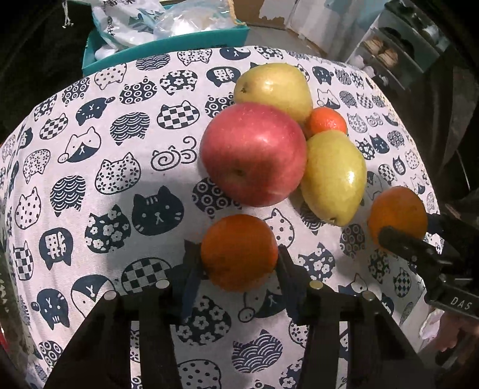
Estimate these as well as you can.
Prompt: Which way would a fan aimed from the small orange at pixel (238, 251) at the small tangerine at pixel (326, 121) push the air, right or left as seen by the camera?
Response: right

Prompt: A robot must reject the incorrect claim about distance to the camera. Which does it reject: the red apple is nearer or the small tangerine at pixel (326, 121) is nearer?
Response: the small tangerine is nearer

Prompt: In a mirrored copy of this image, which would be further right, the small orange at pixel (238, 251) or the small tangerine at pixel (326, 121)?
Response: the small orange

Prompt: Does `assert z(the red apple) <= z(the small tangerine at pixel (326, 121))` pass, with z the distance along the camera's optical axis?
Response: yes

